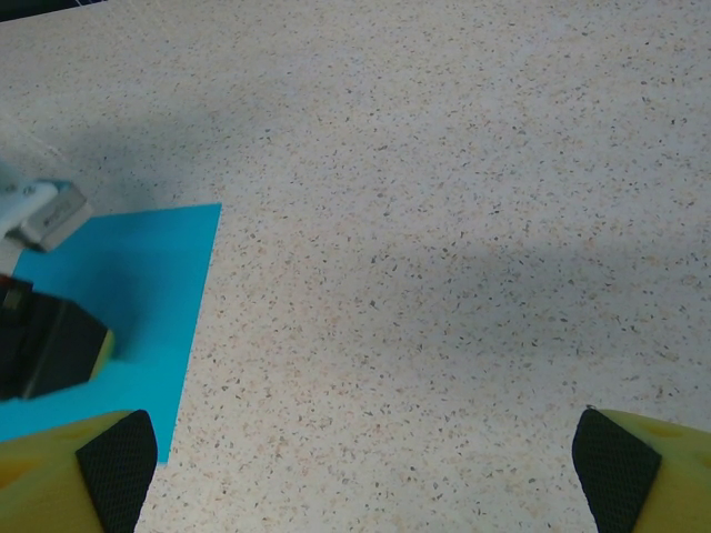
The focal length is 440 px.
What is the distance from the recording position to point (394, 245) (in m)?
0.30

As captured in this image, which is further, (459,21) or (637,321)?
(459,21)

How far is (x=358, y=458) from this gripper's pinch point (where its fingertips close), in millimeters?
166

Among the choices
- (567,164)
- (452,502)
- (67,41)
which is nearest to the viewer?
(452,502)

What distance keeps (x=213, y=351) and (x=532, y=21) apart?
0.36 meters

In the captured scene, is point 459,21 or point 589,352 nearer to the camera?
point 589,352

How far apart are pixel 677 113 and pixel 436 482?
0.28 meters

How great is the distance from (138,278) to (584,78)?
373 mm

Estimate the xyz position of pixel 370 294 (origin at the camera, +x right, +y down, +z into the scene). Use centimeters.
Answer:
(0.9, 1.6, 28.5)

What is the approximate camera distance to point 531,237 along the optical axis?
275 mm

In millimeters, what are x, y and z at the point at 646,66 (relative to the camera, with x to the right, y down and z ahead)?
(209, -148, 311)

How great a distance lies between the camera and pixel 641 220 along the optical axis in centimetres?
26.2

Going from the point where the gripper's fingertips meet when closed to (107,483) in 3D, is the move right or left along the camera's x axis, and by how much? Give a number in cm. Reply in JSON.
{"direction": "left", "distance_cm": 4.7}

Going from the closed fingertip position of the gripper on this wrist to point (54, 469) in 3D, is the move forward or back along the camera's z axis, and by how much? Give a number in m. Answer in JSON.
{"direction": "back", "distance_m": 0.027}

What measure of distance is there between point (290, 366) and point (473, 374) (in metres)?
0.11

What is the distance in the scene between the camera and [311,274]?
0.994 feet

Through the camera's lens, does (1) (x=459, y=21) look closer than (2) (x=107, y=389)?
No

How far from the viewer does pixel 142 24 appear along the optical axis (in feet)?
1.68

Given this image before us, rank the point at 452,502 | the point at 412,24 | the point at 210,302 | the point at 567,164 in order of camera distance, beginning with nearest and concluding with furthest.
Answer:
the point at 452,502, the point at 567,164, the point at 210,302, the point at 412,24

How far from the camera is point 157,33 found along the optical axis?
1.618 ft

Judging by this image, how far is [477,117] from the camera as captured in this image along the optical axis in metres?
0.33

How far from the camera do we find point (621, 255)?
256 mm

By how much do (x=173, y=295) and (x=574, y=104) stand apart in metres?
0.33

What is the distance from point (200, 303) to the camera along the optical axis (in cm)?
31.5

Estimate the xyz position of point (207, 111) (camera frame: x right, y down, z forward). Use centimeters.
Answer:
(-14.2, -15.1, 40.9)

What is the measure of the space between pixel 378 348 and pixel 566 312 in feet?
0.37

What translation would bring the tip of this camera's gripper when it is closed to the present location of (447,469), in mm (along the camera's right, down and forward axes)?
(46, 71, 137)
